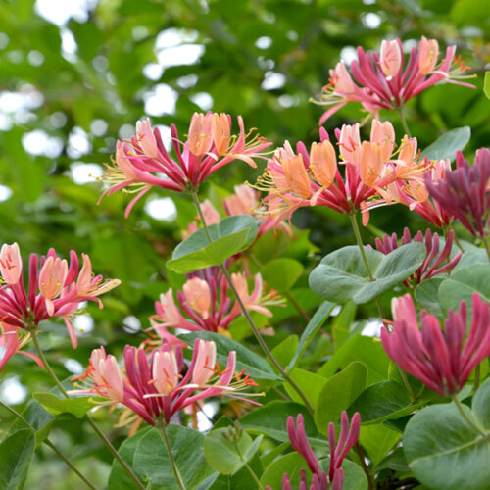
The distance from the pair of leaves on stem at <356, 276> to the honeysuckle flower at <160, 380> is 4.5 in.
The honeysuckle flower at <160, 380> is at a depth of 21.4 in.
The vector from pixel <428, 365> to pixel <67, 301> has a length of 9.4 in.
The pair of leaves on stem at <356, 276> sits 22.6 in from the camera.
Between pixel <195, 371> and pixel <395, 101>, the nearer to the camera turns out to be pixel <195, 371>.
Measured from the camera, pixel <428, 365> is 18.4 in away.
